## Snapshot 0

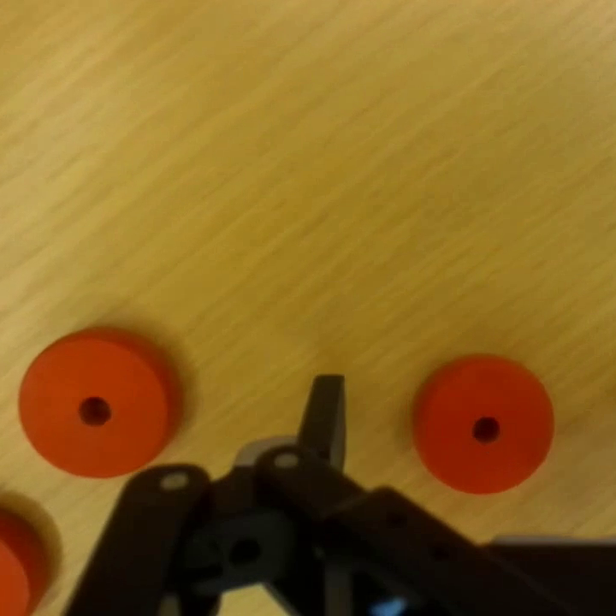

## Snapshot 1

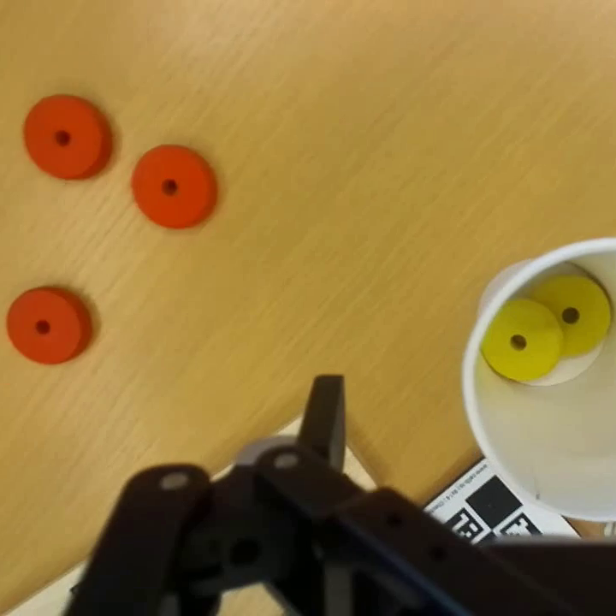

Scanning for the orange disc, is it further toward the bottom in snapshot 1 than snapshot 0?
No.
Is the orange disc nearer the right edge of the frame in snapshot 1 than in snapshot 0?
No.
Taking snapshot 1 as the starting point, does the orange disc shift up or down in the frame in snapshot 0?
Down.
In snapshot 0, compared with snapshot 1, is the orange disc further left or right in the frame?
Right.
